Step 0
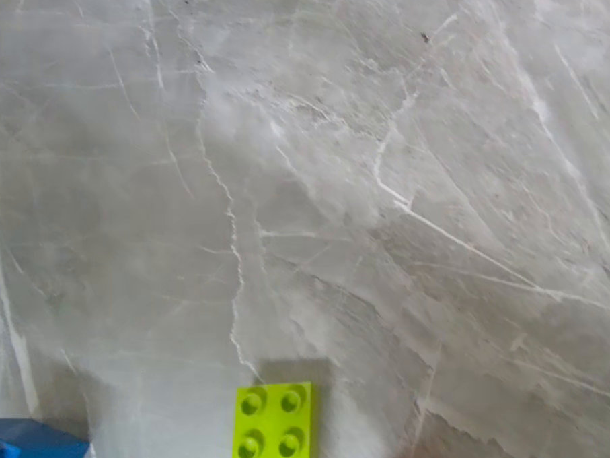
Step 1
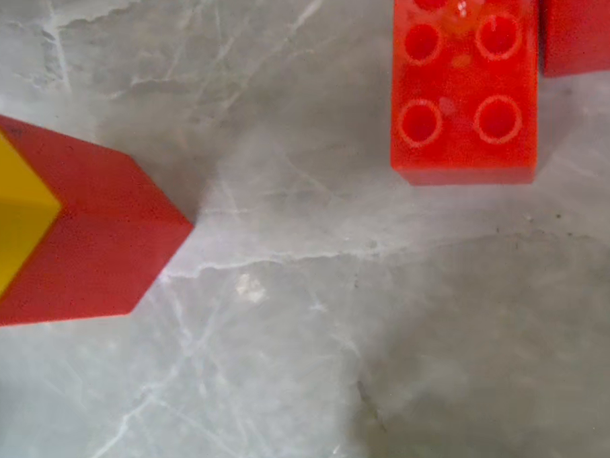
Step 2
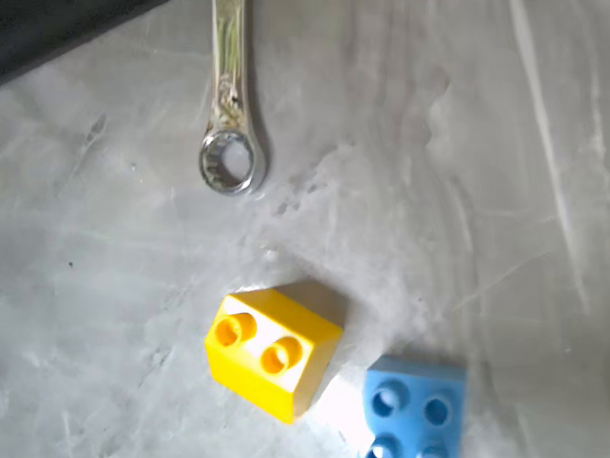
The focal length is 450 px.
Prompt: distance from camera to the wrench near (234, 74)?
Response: That's 17.7 cm.

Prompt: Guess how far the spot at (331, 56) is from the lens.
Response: Around 17.2 cm.

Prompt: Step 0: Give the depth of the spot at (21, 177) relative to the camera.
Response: It's roughly 29.1 cm from the lens.

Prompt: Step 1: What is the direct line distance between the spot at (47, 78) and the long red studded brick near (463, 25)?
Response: Roughly 13.5 cm.

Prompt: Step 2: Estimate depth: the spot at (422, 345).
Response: Close to 15.3 cm.

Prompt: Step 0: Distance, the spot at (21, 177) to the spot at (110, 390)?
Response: Looks like 12.3 cm.

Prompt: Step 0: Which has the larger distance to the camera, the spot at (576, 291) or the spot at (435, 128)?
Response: The spot at (435, 128) is the more distant one.

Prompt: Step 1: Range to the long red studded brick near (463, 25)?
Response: That's 9.3 cm.

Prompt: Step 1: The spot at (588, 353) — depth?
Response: The depth is 9.2 cm.

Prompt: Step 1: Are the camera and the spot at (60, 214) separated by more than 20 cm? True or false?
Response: false

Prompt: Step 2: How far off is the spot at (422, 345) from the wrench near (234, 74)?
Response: About 11.2 cm.

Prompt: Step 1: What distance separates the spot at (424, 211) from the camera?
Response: It's about 11.3 cm away.

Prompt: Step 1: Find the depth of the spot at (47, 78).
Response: The depth is 17.2 cm.

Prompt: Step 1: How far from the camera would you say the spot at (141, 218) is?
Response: Depth: 12.7 cm.

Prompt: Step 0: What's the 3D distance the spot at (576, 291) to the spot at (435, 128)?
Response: Straight line: 11.4 cm.

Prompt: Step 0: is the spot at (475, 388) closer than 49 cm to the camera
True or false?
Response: true

